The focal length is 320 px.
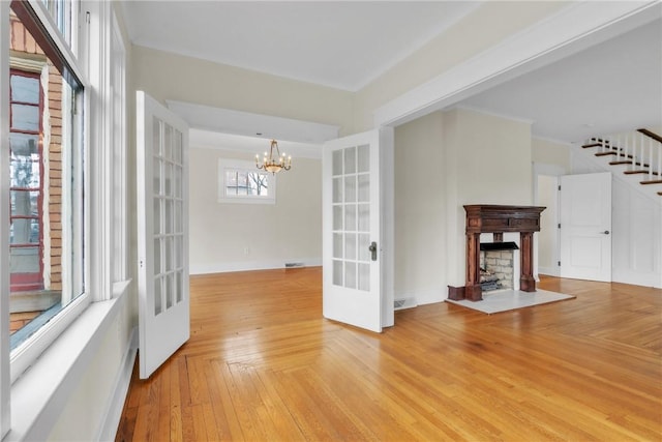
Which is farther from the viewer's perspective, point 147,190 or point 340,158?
point 340,158

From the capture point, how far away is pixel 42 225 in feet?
4.06

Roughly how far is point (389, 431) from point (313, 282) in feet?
13.5

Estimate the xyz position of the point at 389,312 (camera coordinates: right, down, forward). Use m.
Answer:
(0.63, 0.98, 3.46)

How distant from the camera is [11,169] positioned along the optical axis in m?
1.03

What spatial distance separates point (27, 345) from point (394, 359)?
2.35 m

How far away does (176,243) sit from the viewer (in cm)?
283

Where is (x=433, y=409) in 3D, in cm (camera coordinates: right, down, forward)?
(63, 116, 198)

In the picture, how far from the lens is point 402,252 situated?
4180 mm

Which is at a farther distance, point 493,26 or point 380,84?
point 380,84

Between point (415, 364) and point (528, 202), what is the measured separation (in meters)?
3.97

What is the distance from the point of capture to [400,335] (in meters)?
3.20

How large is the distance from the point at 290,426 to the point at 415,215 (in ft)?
10.1

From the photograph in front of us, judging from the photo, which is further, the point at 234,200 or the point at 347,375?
the point at 234,200

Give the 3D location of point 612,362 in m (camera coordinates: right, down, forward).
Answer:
(2.32, 1.16, 2.64)

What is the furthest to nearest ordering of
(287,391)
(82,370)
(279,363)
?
(279,363) > (287,391) > (82,370)

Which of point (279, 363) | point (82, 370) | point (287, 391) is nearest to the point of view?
point (82, 370)

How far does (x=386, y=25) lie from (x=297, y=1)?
30.6 inches

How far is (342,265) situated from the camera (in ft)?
11.9

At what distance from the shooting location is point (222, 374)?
2400 mm

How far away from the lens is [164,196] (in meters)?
2.62

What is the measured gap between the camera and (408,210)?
4.24 metres

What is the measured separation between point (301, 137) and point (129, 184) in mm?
1753
